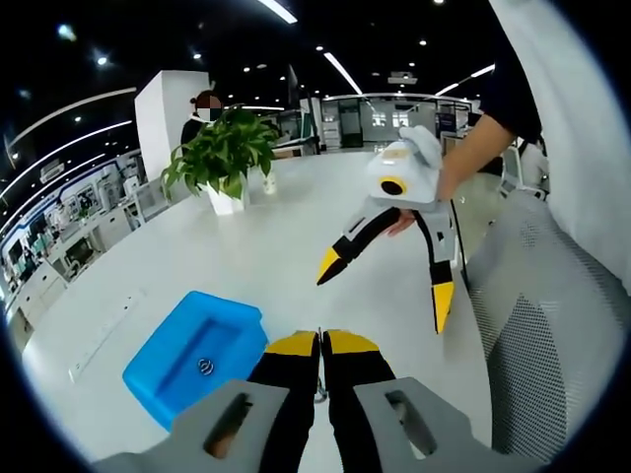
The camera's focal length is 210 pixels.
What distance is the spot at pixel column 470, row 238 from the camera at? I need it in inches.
66.4 in

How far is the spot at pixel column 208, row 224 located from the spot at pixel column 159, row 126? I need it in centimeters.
295.4 cm

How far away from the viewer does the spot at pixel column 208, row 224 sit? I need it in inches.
23.3 in

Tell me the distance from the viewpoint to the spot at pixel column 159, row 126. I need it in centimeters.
205.2 cm

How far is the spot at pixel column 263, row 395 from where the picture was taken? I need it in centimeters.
4.9 cm

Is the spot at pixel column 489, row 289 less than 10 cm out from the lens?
no

